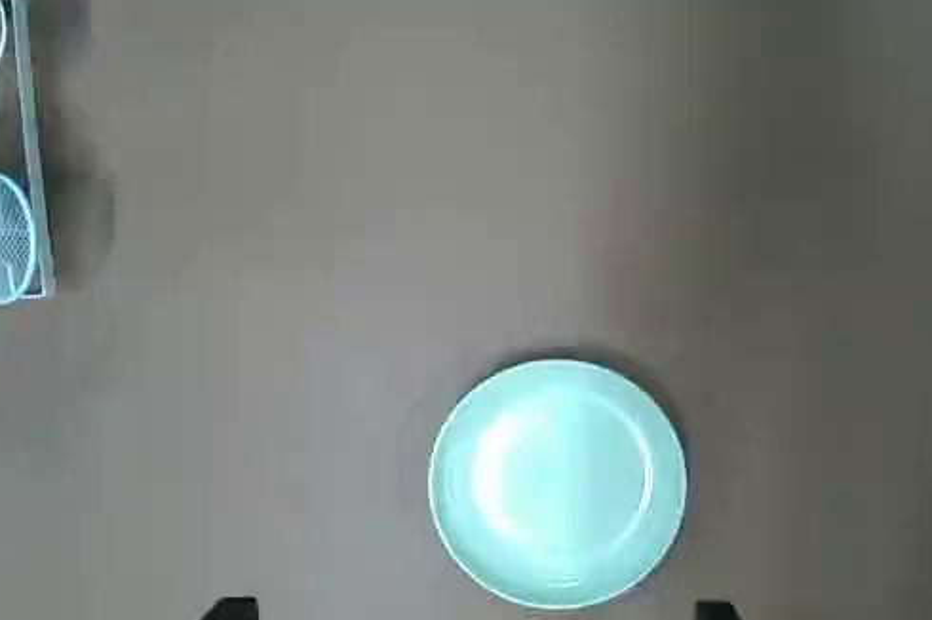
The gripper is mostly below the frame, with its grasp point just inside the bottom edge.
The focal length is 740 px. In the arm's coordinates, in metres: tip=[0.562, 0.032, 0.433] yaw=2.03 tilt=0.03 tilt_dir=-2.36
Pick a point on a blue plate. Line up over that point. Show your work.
Blue plate: at (558, 466)
Going straight down, the gripper lands at: (525, 385)
Error right in the image: about 0.026 m
Error up in the image: about -0.067 m
Image right, in the arm's axes = (cos(yaw), sin(yaw)) = (cos(2.03), sin(2.03)) = (-0.443, 0.896)
Image up, in the arm's axes = (-sin(yaw), cos(yaw)) = (-0.896, -0.443)
Move = error right * image right + error up * image up = 0.026 * (-0.443, 0.896) + (-0.067) * (-0.896, -0.443) = (0.049, 0.053) m
Target = tip + move = (0.562, 0.032) + (0.049, 0.053) = (0.611, 0.085) m
Distance to move = sqrt(0.049^2 + 0.053^2) = 0.072 m
Lined up already (within 0.02 m)? 0.072 >= 0.02, so no
